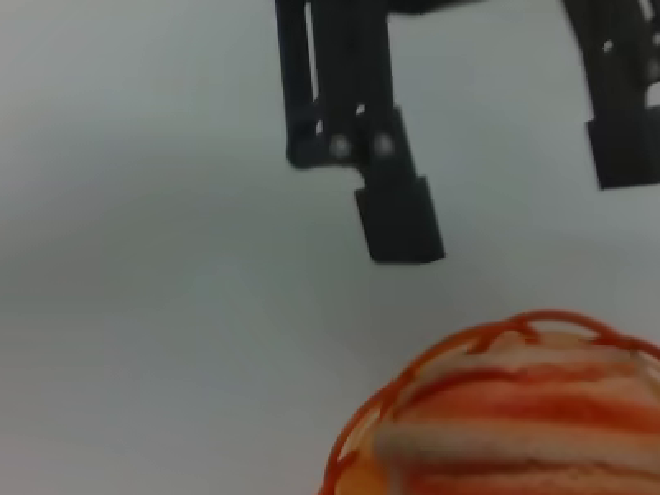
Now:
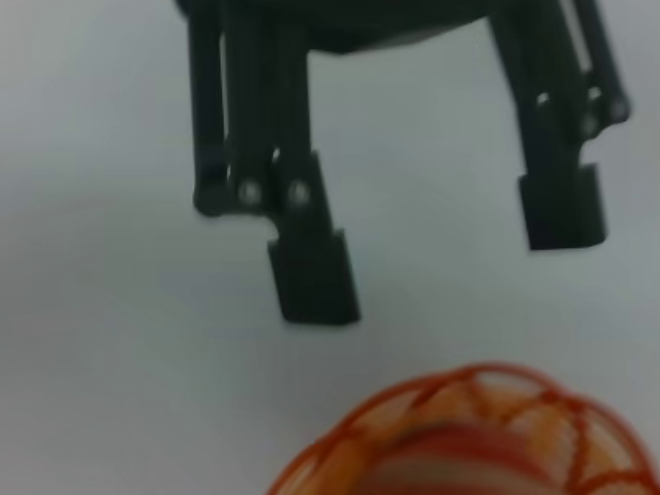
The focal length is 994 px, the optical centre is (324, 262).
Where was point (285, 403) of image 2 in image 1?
[350, 355]
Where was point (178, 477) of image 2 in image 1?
[253, 426]
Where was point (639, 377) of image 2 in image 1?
out of view
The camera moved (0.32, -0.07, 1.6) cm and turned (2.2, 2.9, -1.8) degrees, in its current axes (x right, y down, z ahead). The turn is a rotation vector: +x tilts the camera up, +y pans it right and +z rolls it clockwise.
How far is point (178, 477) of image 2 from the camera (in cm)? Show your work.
Match in image 1: (253, 426)
Lens distortion: small
With the camera's turn undone = (253, 426) rotated by (-2.2, -2.9, 1.8) degrees = (196, 463)
Disparity in x = 196 - 178 = 18 px
Pixels from centre = 196 - 324 = -128 px
Depth = (focal length * move right - pixels from centre * move ahead) / disparity = (994 * 0.32 - (-128) * 1.6) / 18 = (318.08 - (-204.8)) / 18 = 522.88 / 18 = 29.0 cm
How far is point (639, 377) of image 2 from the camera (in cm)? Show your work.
Match in image 1: out of view, so can't triangulate
Estimated depth ≈ 33.8 cm
